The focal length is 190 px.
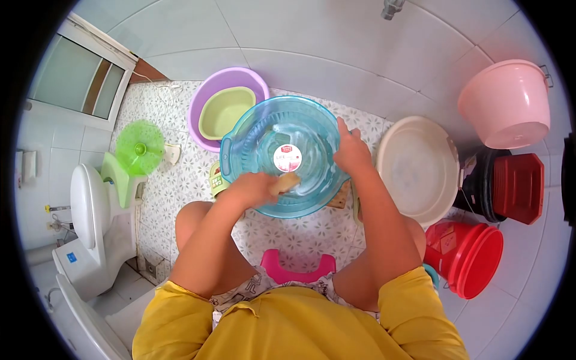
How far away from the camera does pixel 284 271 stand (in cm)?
61.8

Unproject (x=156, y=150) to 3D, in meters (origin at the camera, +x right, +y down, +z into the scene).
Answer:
(-0.687, -0.146, 0.701)

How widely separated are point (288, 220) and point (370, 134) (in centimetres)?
53.1

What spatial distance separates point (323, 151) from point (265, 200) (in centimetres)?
27.2

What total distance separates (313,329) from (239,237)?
2.189 ft

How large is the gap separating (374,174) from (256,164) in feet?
1.099

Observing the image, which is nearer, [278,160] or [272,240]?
[278,160]

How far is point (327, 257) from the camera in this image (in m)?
0.753

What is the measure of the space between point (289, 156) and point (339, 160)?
0.207 metres

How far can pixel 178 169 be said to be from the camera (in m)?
0.821

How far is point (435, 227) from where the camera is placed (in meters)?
0.719

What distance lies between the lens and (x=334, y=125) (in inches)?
16.19

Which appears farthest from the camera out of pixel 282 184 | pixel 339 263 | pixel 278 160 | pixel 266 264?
pixel 339 263

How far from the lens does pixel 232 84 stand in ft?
2.140

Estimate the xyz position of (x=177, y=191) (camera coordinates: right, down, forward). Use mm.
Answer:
(-632, 60, 827)

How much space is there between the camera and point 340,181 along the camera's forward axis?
1.357 ft

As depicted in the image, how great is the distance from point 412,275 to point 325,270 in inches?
20.14

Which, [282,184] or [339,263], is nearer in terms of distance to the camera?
[282,184]

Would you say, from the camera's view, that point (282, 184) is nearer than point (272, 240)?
Yes

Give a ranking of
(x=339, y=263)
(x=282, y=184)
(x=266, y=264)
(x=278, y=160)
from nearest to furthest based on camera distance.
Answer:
(x=282, y=184), (x=278, y=160), (x=266, y=264), (x=339, y=263)

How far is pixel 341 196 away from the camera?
52.1 centimetres

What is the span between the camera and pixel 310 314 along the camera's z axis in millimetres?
237

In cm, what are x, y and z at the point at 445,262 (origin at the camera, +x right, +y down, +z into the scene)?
(63.9, 35.3, 54.1)
